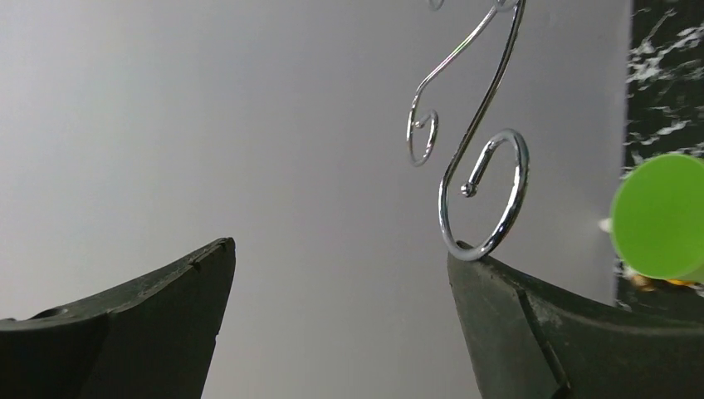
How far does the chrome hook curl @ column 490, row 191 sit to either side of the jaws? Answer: 20.1cm right
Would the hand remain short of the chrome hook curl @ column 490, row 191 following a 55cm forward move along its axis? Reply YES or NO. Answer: NO
